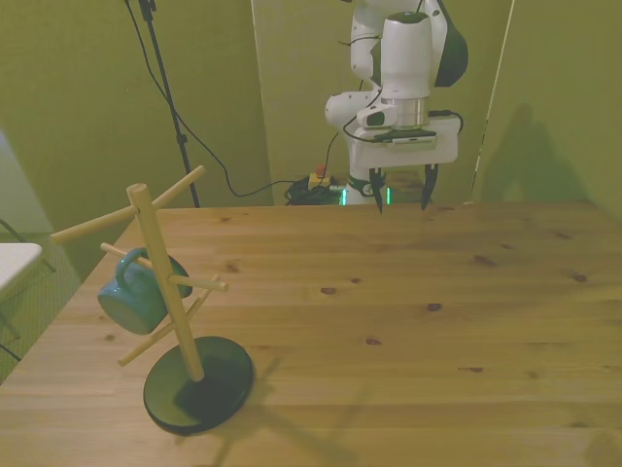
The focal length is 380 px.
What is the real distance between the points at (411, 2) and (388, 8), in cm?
5.2
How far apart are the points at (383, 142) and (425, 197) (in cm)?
14.3
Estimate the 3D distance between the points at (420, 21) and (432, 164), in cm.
24.6
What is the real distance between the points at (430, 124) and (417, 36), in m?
0.150
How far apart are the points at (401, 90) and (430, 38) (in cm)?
8.8
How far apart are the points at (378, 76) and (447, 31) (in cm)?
15.5
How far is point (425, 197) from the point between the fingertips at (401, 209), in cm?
5.3
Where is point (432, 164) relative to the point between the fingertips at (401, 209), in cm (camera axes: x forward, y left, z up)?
-5.4, -4.6, 8.2
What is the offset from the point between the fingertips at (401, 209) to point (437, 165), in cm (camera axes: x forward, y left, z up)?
-5.3, -5.6, 8.0
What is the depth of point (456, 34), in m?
0.692
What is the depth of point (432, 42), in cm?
62.4
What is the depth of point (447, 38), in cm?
69.1
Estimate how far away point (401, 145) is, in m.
0.705
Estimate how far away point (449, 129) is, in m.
0.691
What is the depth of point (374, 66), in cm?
69.3
